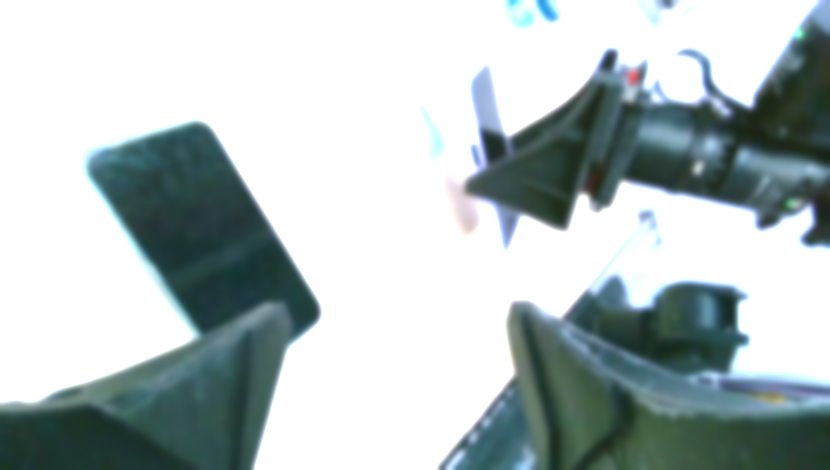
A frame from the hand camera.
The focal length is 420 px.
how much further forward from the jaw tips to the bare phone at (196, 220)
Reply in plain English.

Ignoring sideways offset, the bare phone at (196, 220) is ahead of the fingertips along the gripper's pointing direction by 3.3in.

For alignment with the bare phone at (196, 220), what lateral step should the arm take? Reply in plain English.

Seen from the wrist camera, the bare phone at (196, 220) is offset from the fingertips by 4.7in to the left.

